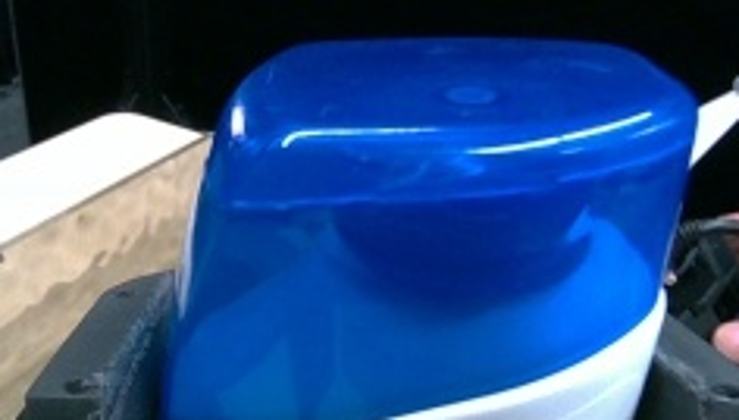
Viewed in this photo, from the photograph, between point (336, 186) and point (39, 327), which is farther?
point (39, 327)

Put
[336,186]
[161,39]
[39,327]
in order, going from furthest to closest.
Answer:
[161,39]
[39,327]
[336,186]

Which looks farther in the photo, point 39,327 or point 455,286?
point 39,327

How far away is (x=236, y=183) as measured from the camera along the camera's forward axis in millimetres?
62

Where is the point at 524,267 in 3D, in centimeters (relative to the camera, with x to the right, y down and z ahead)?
(1.4, 0.5, 6.4)

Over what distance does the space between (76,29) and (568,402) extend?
5.170ft

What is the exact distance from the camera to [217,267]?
0.212 ft

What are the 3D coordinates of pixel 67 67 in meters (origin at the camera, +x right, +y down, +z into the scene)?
(-0.666, -0.314, 1.476)

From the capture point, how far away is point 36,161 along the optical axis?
52.2 centimetres

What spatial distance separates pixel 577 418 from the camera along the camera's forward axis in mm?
70

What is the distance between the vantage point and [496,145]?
6.1cm

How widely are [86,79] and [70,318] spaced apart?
1296mm

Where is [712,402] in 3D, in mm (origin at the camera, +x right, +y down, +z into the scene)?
(35, 20, 71)

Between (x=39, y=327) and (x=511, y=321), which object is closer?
(x=511, y=321)

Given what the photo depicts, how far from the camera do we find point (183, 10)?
57.06 inches

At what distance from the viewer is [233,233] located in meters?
0.063

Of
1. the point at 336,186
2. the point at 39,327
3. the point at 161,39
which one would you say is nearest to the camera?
the point at 336,186

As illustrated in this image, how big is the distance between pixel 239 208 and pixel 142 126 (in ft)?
1.876

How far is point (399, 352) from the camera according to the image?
65 mm

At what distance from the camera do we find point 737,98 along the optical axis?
31.6 cm

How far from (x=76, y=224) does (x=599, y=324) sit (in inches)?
12.58

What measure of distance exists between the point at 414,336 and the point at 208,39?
1.456m
